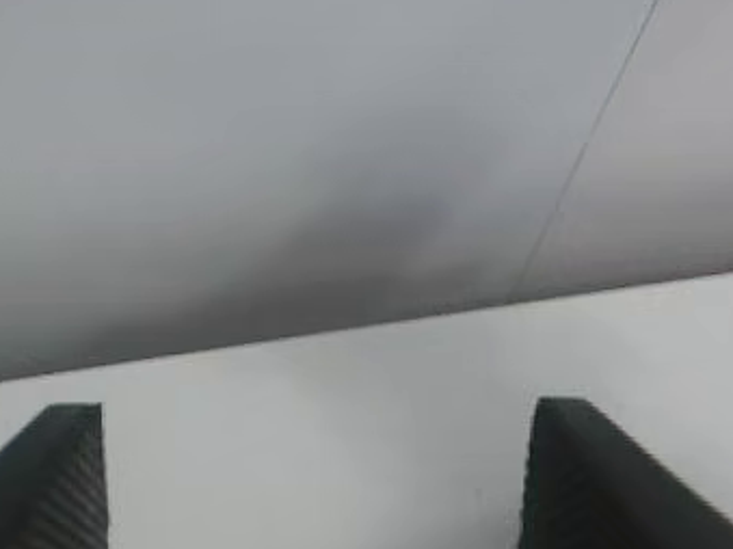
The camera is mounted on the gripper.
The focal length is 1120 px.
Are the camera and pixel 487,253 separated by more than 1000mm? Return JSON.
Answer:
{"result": false}
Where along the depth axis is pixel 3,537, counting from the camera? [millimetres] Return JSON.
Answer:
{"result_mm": 90}
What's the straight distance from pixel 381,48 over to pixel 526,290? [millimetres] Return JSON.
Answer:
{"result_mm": 263}
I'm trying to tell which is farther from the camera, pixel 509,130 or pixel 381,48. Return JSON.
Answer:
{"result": "pixel 509,130"}
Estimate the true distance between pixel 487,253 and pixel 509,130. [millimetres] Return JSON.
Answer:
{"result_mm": 101}
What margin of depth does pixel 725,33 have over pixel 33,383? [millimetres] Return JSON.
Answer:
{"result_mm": 142}
